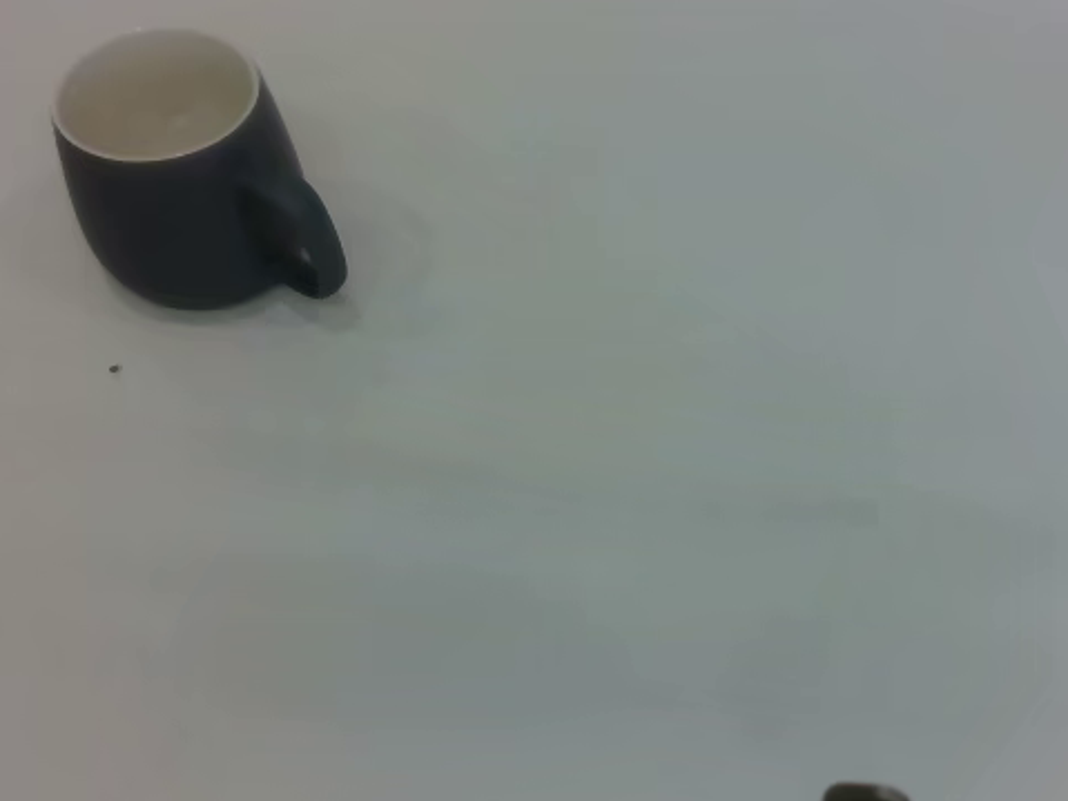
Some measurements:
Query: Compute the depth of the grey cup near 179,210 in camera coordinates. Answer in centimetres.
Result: 54.0
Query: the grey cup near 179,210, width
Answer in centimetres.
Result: 9.5
